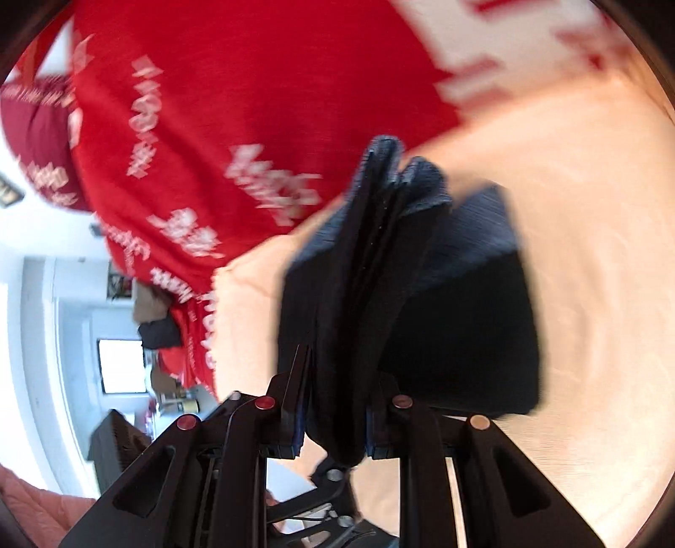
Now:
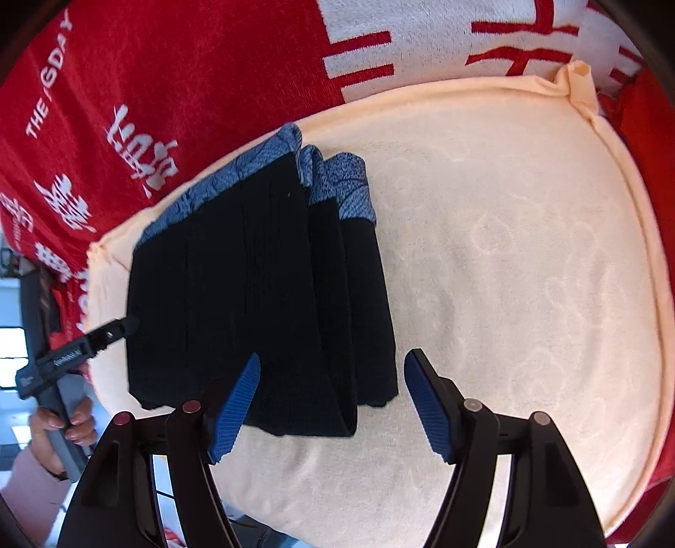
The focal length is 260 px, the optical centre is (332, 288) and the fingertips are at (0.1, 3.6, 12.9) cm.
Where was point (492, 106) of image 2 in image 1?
[593, 116]
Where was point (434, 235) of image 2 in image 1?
[567, 253]
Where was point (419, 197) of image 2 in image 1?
[551, 217]
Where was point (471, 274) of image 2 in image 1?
[600, 288]
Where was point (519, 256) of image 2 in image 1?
[635, 268]
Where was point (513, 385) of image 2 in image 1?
[632, 390]
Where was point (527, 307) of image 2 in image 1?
[643, 317]
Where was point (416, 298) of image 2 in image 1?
[556, 313]
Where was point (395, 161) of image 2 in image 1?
[525, 182]
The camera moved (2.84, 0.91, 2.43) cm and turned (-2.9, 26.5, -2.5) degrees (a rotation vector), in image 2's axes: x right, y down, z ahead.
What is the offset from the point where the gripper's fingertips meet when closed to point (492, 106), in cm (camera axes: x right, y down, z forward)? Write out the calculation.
In image 1: (593, 116)
Lens distortion: too large to triangulate
Estimated depth ≈ 15.4 cm
Right of the camera ≈ 14.3 cm
Down from the camera ≈ -16.2 cm
Offset = (right, down, depth) - fingertips = (14.3, -16.2, 15.4) - (0.1, 3.6, 12.9) = (14.2, -19.8, 2.5) cm
Would closing now pinch that exact spot? no
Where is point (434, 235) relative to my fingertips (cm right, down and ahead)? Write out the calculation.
In image 1: (567, 253)
Lens distortion: too large to triangulate
Estimated depth ≈ 16.9 cm
Right of the camera ≈ 7.1 cm
Down from the camera ≈ -3.7 cm
Offset = (right, down, depth) - fingertips = (7.1, -3.7, 16.9) - (0.1, 3.6, 12.9) = (7.0, -7.3, 4.0) cm
Would closing now pinch that exact spot? no
